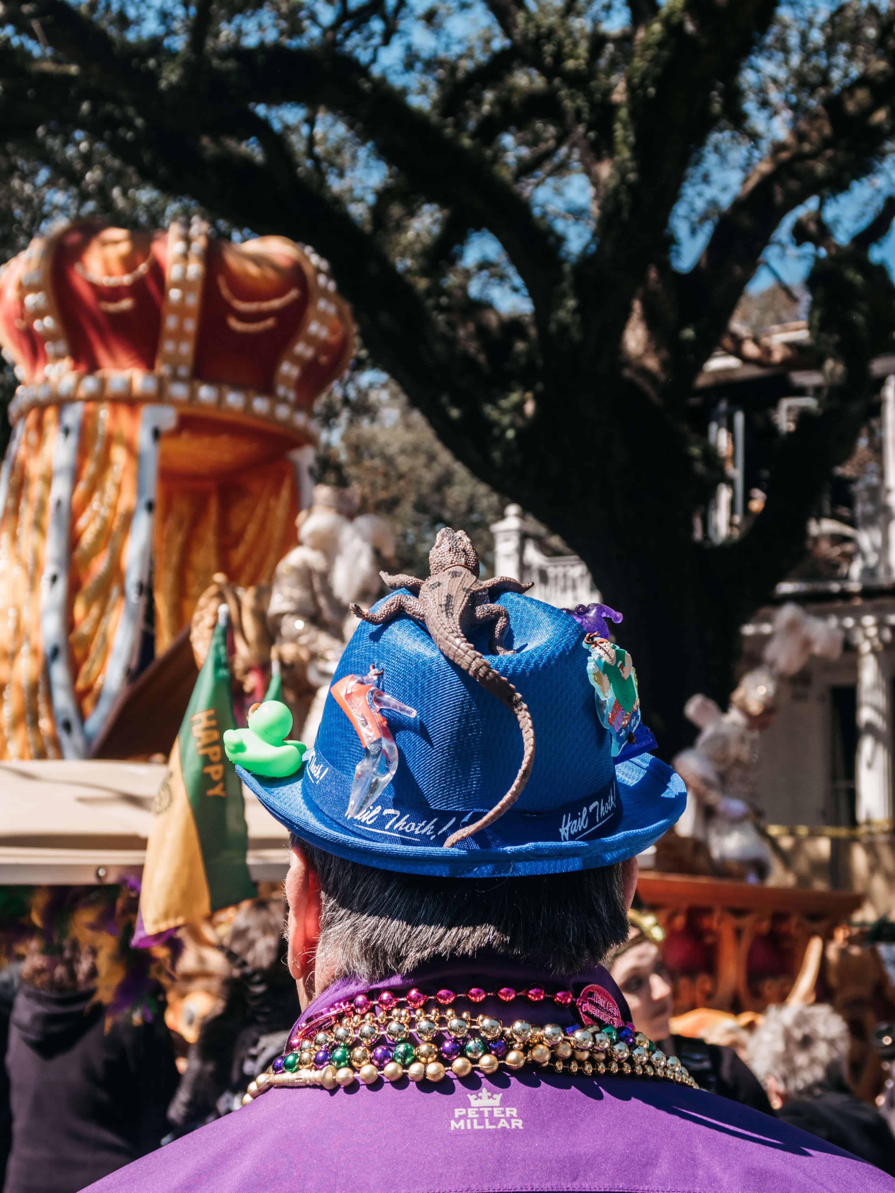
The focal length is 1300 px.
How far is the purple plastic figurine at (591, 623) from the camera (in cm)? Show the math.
Endpoints: (560, 608), (608, 629)
Physical size ≈ 6.5 cm
Apparent size = sqrt((608 - 560)^2 + (629 - 608)^2) = 52 px
Depth = focal length * physical size / apparent size = 1300 * 6.5 / 52 = 162.5 cm
